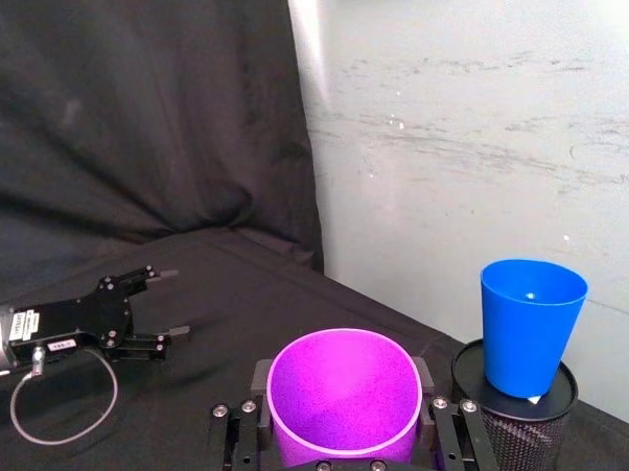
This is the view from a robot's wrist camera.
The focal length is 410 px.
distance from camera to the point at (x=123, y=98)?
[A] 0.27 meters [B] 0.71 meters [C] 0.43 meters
B
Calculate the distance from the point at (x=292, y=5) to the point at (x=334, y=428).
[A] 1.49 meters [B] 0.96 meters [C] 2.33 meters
B
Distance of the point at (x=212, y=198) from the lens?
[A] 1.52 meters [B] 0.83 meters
B
